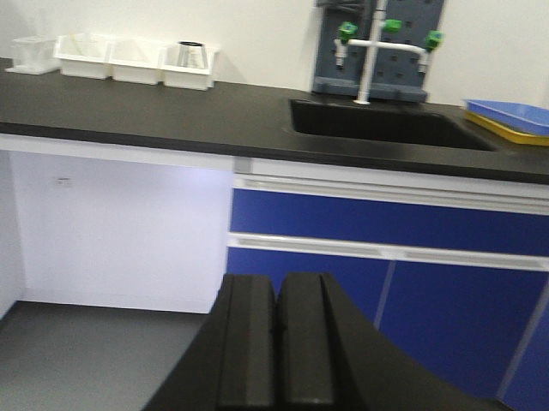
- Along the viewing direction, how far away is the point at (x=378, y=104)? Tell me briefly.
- The camera is 1.43 metres from the point at (x=378, y=104).
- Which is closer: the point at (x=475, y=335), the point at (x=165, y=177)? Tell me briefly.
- The point at (x=475, y=335), I think.
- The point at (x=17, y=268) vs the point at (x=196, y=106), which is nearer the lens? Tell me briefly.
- The point at (x=196, y=106), it seems.
